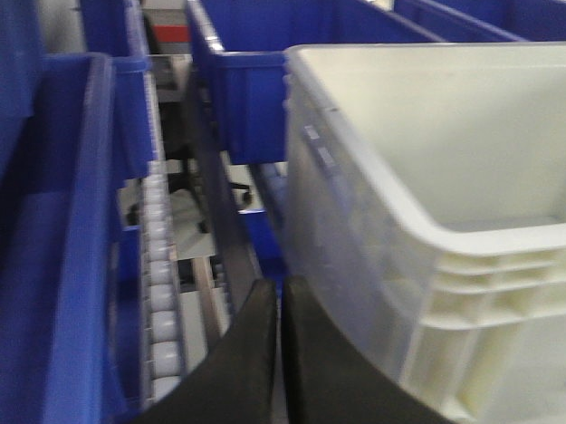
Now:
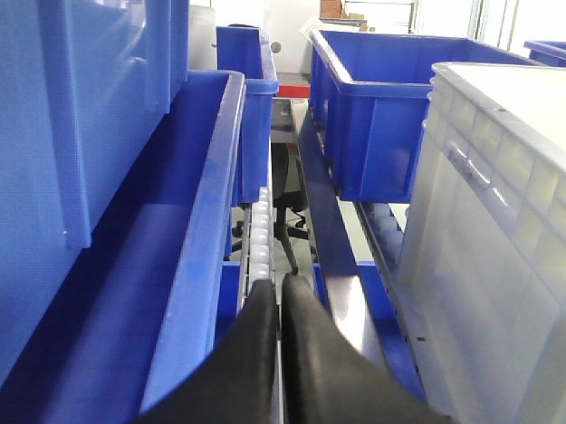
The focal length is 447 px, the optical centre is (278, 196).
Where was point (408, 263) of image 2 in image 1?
[289, 225]
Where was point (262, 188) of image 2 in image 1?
[150, 162]
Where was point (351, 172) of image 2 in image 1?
[236, 138]
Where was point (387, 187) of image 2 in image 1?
[273, 148]
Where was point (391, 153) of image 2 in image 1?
[270, 117]
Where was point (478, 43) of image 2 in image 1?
out of view
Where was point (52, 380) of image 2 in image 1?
out of view
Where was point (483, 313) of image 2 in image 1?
[339, 272]
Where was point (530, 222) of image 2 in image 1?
[356, 210]
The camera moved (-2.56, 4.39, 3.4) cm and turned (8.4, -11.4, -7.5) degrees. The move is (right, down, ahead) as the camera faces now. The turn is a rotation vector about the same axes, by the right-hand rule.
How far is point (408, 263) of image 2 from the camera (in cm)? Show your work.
Same point in image 1: (289, 225)
Lens distortion: small
With the camera's turn undone = (289, 225) rotated by (-8.4, 11.4, 7.5) degrees = (372, 301)
Shift in y = 301 - 263 = 38 px
Pixels from centre = 301 - 196 = 105 px
Depth = (focal length * move down - pixels from centre * move ahead) / shift = (447 * 4.39 - 105 * 3.4) / 38 = (1962.33 - 357) / 38 = 1605.33 / 38 = 42.2 cm
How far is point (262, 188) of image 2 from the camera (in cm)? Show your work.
Same point in image 1: (150, 162)
Lens distortion: small
With the camera's turn undone = (150, 162) rotated by (-8.4, 11.4, 7.5) degrees = (243, 218)
Shift in y = 218 - 188 = 30 px
Pixels from centre = 218 - 196 = 22 px
Depth = (focal length * move down - pixels from centre * move ahead) / shift = (447 * 4.39 - 22 * 3.4) / 30 = (1962.33 - 74.8) / 30 = 1887.53 / 30 = 62.9 cm
